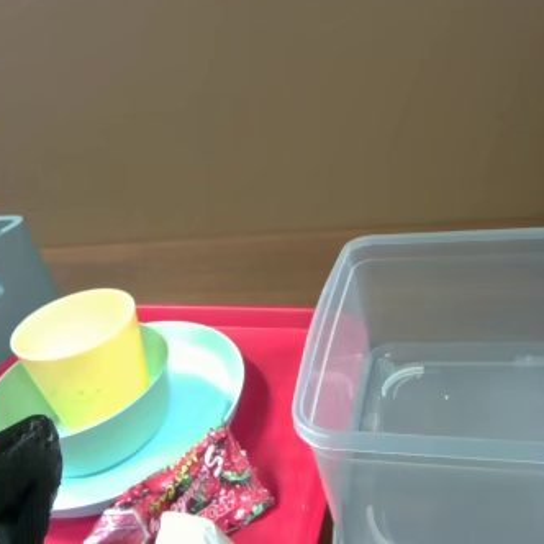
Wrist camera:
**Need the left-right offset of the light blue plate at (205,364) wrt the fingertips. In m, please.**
It comes to 0.084 m to the left.

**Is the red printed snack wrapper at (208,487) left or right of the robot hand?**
The red printed snack wrapper at (208,487)? left.

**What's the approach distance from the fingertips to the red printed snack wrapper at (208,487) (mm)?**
137 mm from the fingertips.

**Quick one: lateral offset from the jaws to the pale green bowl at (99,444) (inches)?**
5.1 in to the left.

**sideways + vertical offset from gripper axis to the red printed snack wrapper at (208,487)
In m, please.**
Move 0.059 m to the left and 0.170 m down.

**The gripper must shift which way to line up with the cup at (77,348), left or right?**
left

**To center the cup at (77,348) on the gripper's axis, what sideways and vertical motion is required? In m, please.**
The alignment correction needed for the cup at (77,348) in the gripper's frame is 0.150 m to the left and 0.125 m down.

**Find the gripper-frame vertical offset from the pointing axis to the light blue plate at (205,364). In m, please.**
The up/down move of the end effector in its own frame that lines it up with the light blue plate at (205,364) is 0.177 m down.

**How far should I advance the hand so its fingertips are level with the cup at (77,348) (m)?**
0.203 m forward.

